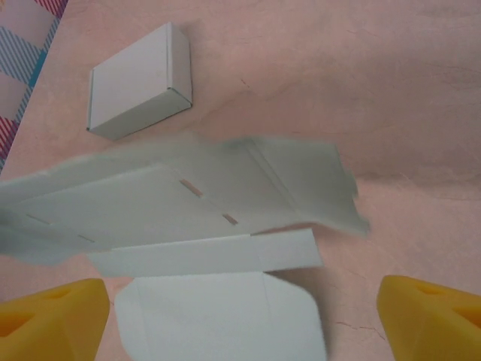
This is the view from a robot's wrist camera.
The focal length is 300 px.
Operator: What move in the plane normal to the approach direction makes the tool tip face the small box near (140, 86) head-on?
[A] left 12.2 centimeters; up 1.8 centimeters
[B] right 12.2 centimeters; up 1.8 centimeters
Robot: A
Operator: fingertips to the small box, forward component along the gripper's pointing direction only?
[A] 66.1 centimeters
[B] 31.0 centimeters
[C] 140.6 centimeters
Robot: B
